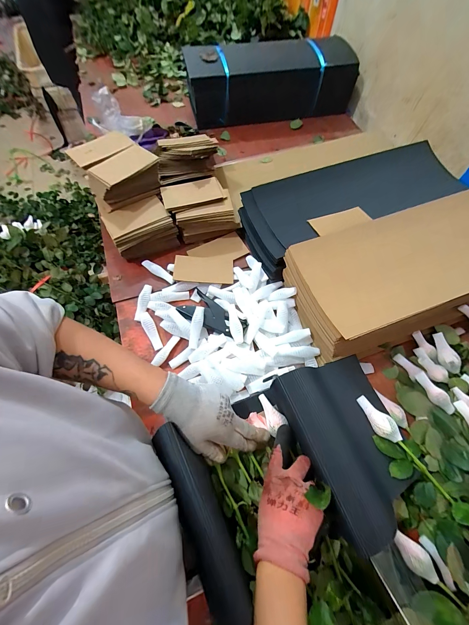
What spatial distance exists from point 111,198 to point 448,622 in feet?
2.968

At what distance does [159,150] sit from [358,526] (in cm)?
88.3

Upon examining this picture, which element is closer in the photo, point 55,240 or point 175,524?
point 175,524

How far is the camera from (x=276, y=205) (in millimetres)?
699

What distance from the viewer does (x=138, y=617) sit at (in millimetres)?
200

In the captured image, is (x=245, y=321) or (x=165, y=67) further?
(x=165, y=67)

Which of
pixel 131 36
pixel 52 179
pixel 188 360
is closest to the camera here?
pixel 188 360

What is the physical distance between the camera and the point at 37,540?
0.157 metres

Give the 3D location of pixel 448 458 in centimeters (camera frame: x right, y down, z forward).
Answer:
(35.8, 24.4, 43.3)

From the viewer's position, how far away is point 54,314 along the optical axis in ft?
1.071

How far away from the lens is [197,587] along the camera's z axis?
38.2cm

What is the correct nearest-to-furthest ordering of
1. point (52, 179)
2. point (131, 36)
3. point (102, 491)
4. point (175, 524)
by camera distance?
point (102, 491)
point (175, 524)
point (131, 36)
point (52, 179)

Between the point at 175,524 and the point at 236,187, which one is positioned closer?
the point at 175,524

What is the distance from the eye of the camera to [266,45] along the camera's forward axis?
98.0 centimetres

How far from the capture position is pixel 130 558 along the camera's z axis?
0.213 m

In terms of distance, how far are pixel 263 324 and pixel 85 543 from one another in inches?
16.75

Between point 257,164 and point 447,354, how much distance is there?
716 millimetres

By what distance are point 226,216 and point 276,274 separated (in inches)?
7.65

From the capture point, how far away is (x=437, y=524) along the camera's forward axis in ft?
1.395

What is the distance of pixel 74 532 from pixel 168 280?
50.5cm

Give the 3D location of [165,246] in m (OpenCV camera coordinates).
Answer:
(-0.175, -0.167, 0.658)

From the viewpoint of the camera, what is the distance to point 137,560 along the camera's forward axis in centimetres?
21.8

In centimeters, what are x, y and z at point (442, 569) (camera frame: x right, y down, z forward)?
(31.8, 39.3, 39.5)
